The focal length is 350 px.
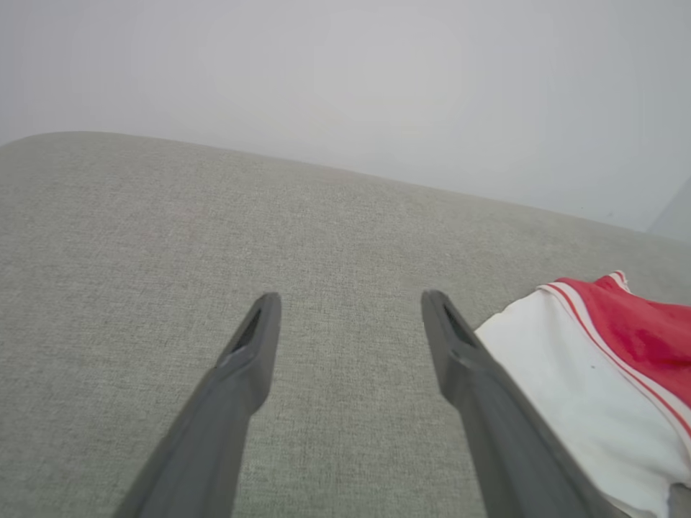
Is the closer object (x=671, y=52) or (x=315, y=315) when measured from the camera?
(x=315, y=315)

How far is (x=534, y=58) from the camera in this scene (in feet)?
1.629

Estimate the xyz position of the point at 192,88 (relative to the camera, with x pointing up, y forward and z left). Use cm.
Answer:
(24.0, 49.5, 21.5)

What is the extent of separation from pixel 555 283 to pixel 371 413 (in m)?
0.185

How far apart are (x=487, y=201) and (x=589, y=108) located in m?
0.301

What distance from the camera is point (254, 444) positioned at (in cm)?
16.7

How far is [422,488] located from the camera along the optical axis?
6.57 inches

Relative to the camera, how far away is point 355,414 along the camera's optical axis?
18.4cm

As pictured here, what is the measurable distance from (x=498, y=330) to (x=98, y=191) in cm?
33.1

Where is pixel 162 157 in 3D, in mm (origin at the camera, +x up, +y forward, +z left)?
(105, 368, 189)

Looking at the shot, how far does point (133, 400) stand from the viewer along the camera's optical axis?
171 millimetres

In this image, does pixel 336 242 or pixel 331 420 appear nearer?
pixel 331 420

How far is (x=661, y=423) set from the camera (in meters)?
0.188

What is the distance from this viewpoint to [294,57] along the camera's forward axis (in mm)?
478

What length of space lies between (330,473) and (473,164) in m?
0.550

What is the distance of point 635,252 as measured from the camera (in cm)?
39.5

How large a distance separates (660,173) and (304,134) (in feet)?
2.157

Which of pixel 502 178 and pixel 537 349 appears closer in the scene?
pixel 537 349

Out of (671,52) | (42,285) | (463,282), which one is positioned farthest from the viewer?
(671,52)

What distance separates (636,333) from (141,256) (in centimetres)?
33.6

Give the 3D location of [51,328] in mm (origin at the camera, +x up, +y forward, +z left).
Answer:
(-37, 190, 157)

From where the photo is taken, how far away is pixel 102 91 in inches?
19.27

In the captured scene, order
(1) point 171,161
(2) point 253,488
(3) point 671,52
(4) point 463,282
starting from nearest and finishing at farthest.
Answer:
(2) point 253,488
(4) point 463,282
(1) point 171,161
(3) point 671,52
